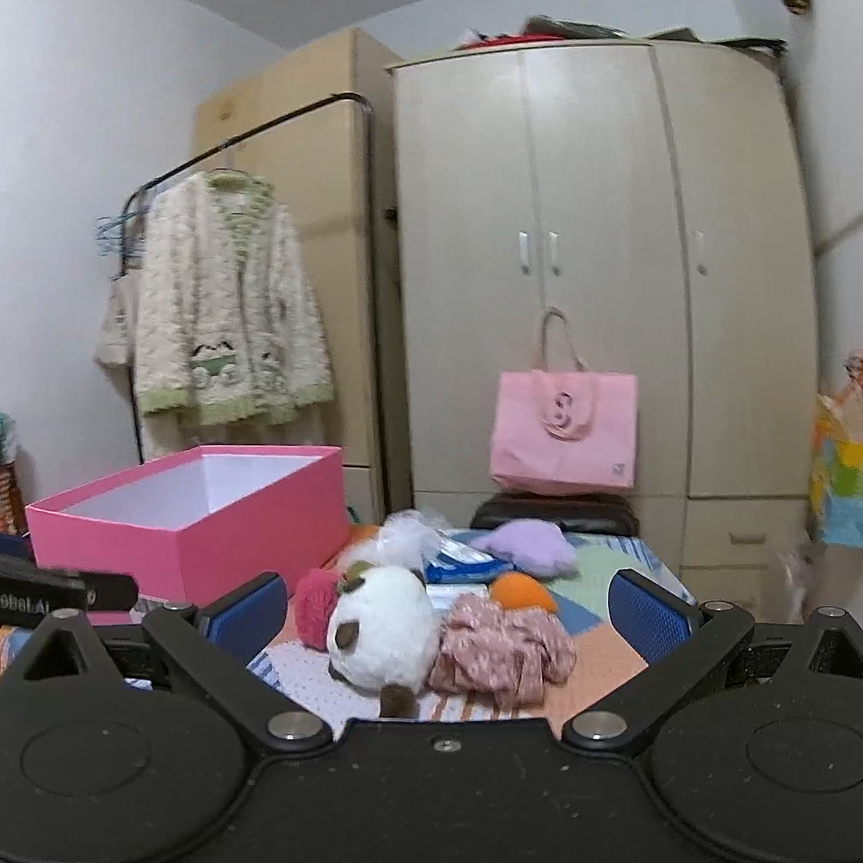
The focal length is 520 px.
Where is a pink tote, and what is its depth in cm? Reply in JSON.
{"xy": [563, 429], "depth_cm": 109.2}
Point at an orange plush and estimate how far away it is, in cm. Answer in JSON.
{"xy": [517, 591], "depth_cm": 37.8}
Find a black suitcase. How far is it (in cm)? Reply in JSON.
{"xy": [601, 513], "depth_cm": 104.5}
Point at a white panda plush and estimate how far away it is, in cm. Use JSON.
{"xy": [383, 629], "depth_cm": 29.7}
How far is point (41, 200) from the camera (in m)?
1.067
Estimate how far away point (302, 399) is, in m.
1.321
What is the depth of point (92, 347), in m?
1.358
